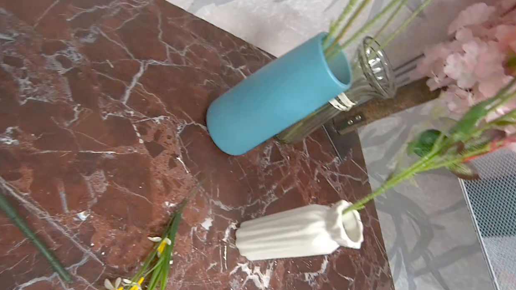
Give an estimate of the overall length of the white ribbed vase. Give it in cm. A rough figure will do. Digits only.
18
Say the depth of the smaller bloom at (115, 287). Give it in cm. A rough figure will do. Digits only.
31
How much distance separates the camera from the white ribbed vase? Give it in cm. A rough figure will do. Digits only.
34
